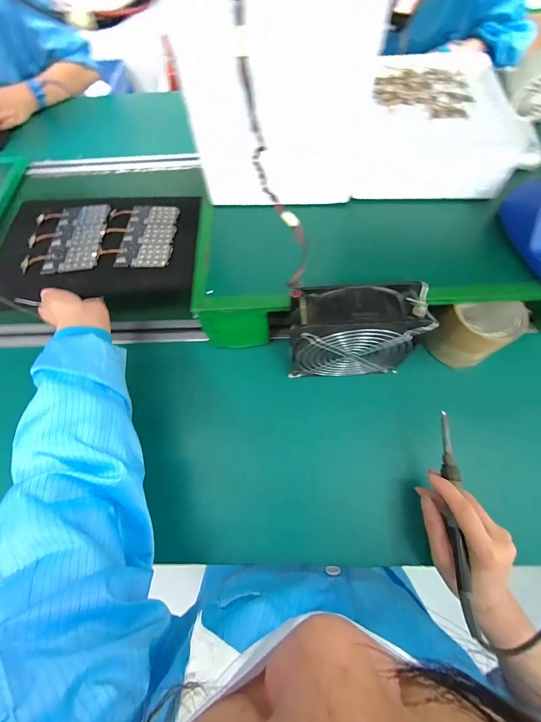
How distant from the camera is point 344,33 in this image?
0.915 ft

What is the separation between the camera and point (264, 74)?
1.001ft

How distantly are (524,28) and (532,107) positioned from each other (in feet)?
1.483

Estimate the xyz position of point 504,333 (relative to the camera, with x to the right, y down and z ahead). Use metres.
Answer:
(0.283, -0.033, 0.355)

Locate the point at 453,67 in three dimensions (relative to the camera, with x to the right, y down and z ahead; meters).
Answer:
(0.276, -0.441, 0.443)

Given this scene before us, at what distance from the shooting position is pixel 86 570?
0.225 metres

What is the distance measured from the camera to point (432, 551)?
1.016 ft

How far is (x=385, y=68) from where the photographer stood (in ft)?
1.468

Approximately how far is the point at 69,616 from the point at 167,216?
1.757 feet

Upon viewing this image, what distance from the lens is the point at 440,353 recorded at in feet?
1.388

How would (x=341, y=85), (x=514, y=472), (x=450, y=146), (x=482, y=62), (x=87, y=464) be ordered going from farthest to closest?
(x=514, y=472)
(x=482, y=62)
(x=450, y=146)
(x=341, y=85)
(x=87, y=464)

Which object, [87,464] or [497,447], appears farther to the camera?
[497,447]

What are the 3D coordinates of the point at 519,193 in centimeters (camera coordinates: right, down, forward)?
(32.2, -21.7, 38.2)

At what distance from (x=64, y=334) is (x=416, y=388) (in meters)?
0.493

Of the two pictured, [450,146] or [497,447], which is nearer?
[450,146]

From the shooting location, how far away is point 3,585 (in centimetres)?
22.3

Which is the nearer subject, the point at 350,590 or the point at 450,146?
the point at 350,590

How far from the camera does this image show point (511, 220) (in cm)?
38.7

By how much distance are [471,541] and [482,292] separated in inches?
11.05

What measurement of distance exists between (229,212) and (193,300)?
0.546ft

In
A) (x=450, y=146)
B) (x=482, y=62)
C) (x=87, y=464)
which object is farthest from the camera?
(x=482, y=62)

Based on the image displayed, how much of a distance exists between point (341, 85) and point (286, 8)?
3.25 inches

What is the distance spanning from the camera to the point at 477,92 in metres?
0.420
